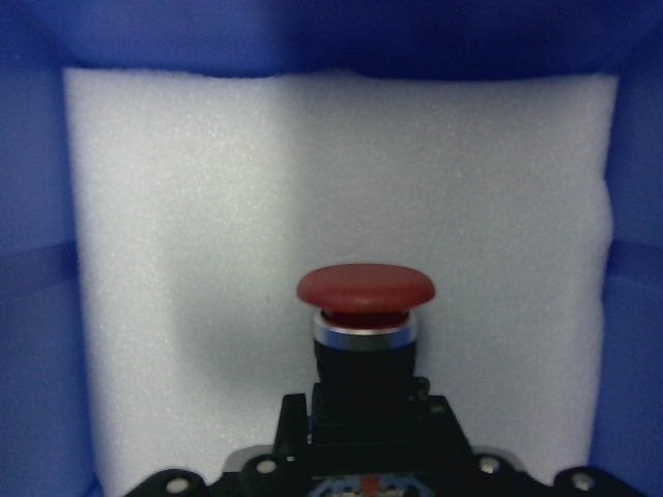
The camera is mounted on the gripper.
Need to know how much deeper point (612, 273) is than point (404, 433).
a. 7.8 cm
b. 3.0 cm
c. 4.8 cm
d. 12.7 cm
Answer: b
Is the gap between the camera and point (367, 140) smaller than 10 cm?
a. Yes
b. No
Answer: b
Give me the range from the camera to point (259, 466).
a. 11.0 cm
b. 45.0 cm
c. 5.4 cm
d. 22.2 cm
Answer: a
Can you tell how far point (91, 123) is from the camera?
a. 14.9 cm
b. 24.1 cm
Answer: a
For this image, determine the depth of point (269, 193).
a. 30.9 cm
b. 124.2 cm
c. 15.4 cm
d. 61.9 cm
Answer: c
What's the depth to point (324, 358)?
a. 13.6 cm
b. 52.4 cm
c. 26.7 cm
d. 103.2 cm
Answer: a
